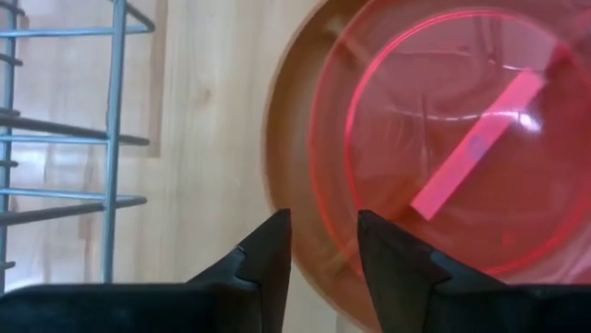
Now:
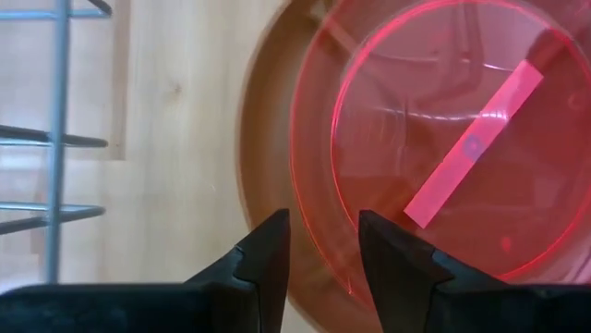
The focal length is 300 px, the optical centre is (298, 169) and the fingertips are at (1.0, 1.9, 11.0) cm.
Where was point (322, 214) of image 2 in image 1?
[337, 206]
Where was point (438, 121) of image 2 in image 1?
[444, 122]
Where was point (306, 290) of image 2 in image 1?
[320, 272]
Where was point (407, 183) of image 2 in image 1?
[414, 180]
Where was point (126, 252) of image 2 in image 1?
[161, 239]
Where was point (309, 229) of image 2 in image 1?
[325, 220]
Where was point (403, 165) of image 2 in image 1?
[410, 163]
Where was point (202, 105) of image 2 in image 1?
[229, 109]
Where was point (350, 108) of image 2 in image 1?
[362, 112]
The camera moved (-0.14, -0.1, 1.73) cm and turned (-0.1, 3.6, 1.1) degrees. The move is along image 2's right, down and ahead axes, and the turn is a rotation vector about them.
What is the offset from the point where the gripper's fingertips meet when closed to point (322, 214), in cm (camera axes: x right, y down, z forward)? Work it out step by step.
Same point in image 1: (337, 206)
Lens distortion: small
Corrected for the turn = (337, 206) rotated by (0.1, -3.6, -1.1) degrees = (319, 205)
Shift in y = 205 - 214 = -9 px, too small to triangulate
Estimated depth ≈ 12.6 cm
Right of the camera = (x - centre x) * depth / focal length = (322 - 298) * 12.6 / 300 = 1.0 cm
Down from the camera = (y - centre y) * depth / focal length = (214 - 169) * 12.6 / 300 = 1.9 cm
Offset = (right, down, depth) - fingertips = (1.0, 1.9, 12.6) - (1.0, 1.9, 11.0) = (0.0, 0.0, 1.6) cm
Between the fingers? no
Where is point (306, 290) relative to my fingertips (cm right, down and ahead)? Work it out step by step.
Same point in image 1: (320, 272)
Lens distortion: small
Corrected for the turn = (320, 272) rotated by (0.1, -3.6, -1.1) degrees = (303, 271)
Shift in y = 271 - 290 = -19 px
Pixels from centre = 271 - 169 = 102 px
Depth = (focal length * move down - pixels from centre * move ahead) / shift = (300 * (-0.1) - 102 * 1.73) / (-19) = (-30 - 176.46) / (-19) = -206.46 / (-19) = 10.9 cm
Right of the camera = (x - centre x) * depth / focal length = (306 - 298) * 10.9 / 300 = 0.3 cm
Down from the camera = (y - centre y) * depth / focal length = (290 - 169) * 10.9 / 300 = 4.4 cm
Offset = (right, down, depth) - fingertips = (0.3, 4.4, 10.9) - (1.0, 1.9, 11.0) = (-0.7, 2.5, -0.1) cm
Between the fingers? no
